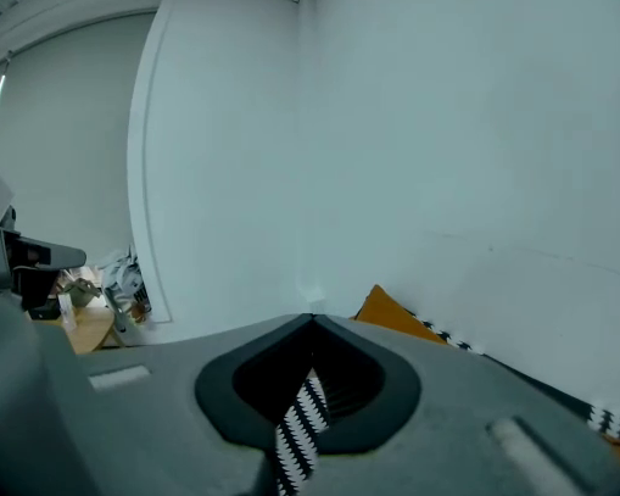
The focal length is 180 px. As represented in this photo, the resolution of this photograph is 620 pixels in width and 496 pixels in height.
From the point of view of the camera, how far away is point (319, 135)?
0.919 metres

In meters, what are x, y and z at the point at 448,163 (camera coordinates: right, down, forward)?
(0.369, -0.213, 0.384)

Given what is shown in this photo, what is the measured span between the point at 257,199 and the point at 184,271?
62.2 centimetres

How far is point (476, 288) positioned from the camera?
367mm

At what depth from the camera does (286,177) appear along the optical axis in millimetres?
1100

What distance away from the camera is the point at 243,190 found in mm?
1019

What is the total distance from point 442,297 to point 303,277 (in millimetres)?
917

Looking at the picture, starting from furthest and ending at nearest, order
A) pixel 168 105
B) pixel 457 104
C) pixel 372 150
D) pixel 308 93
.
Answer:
1. pixel 308 93
2. pixel 168 105
3. pixel 372 150
4. pixel 457 104

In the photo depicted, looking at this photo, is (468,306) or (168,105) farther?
(168,105)

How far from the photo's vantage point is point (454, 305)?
1.391 feet

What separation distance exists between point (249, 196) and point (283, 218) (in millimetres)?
254

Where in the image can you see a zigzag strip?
[295,427]

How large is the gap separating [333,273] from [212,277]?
0.729 m

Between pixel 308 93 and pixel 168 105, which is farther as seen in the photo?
pixel 308 93

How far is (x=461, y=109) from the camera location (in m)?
0.306

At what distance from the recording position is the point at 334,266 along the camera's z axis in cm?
97.7

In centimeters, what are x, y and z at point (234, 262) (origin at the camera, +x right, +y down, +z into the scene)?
(-46.8, 9.6, 111.2)

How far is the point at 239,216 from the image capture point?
3.453ft
